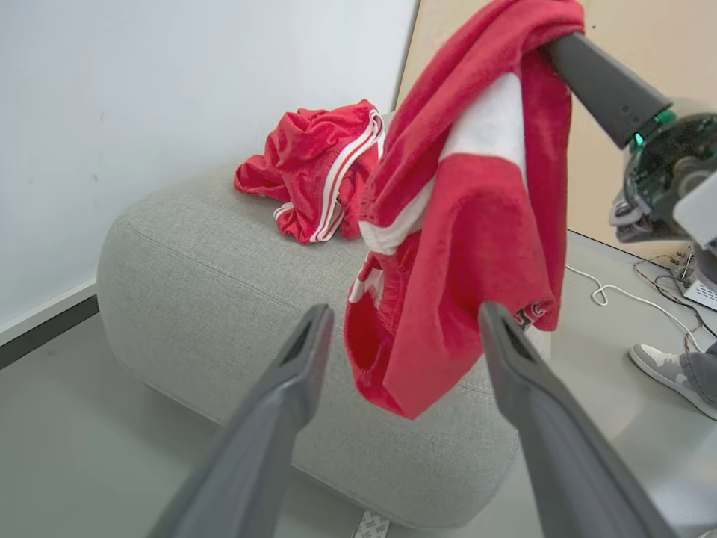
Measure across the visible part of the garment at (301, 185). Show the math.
Real size ≈ 13.9 cm
Edges: (289, 235), (321, 109)
Size in the image = √((321 − 289)² + (235 − 109)²) = 130 px
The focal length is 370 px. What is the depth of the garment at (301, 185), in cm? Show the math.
Distance = focal length × real size ÷ size in the image = 370 × 13.9 ÷ 130 = 39.6 cm
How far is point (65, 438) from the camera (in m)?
0.505
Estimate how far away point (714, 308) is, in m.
1.380
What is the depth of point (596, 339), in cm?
106.9
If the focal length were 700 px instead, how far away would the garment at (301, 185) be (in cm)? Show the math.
Distance = focal length × real size ÷ size in the image = 700 × 13.9 ÷ 130 = 74.8 cm
